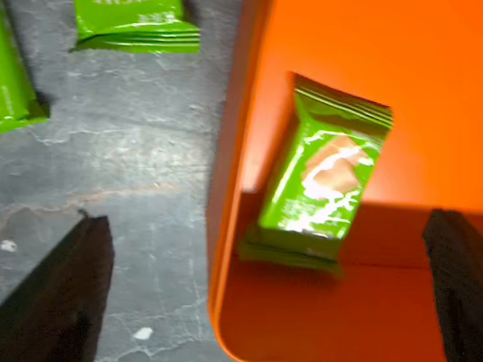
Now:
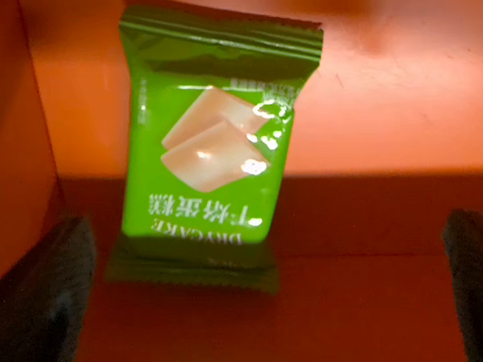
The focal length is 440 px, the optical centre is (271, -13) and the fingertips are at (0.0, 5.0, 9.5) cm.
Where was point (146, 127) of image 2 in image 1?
[298, 154]
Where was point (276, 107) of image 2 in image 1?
[371, 150]
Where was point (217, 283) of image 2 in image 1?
[307, 266]
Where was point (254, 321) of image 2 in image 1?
[325, 294]
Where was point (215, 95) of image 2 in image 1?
[342, 139]
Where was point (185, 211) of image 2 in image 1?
[302, 213]
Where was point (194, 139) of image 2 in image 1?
[323, 165]
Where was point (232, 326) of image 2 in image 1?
[317, 296]
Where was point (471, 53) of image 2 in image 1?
[461, 142]
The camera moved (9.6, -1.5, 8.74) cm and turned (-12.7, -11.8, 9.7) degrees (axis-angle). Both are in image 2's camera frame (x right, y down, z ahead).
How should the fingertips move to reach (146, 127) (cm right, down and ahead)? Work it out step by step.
Match in image 1: (298, 154)
Lens distortion: small
Without the rotation = (298, 154) rotated by (12.7, 11.8, -9.7) degrees = (407, 40)
Disparity in x = 407 - 146 = 261 px
Pixels from centre = 407 - 271 = 136 px
Depth = (focal length * move right - pixels from centre * move ahead) / disparity = (440 * 9.6 - 136 * 8.74) / 261 = (4224 - 1188.64) / 261 = 3035.36 / 261 = 11.6 cm
Right of the camera ≈ -3.3 cm
Down from the camera ≈ 3.5 cm
Offset = (right, down, depth) - fingertips = (-3.3, 3.5, 11.6) - (0.0, 5.0, 9.5) = (-3.3, -1.5, 2.1) cm
Between the fingers? no
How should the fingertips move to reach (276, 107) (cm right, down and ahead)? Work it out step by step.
Match in image 1: (371, 150)
Lens distortion: small
Without the rotation = (371, 150) rotated by (12.7, 11.8, -9.7) degrees = (483, 27)
Disparity in x = 483 - 276 = 207 px
Pixels from centre = 483 - 271 = 212 px
Depth = (focal length * move right - pixels from centre * move ahead) / disparity = (440 * 9.6 - 212 * 8.74) / 207 = (4224 - 1852.88) / 207 = 2371.12 / 207 = 11.5 cm
Right of the camera ≈ 0.1 cm
Down from the camera ≈ 2.9 cm
Offset = (right, down, depth) - fingertips = (0.1, 2.9, 11.5) - (0.0, 5.0, 9.5) = (0.1, -2.1, 2.0) cm
Between the fingers? no
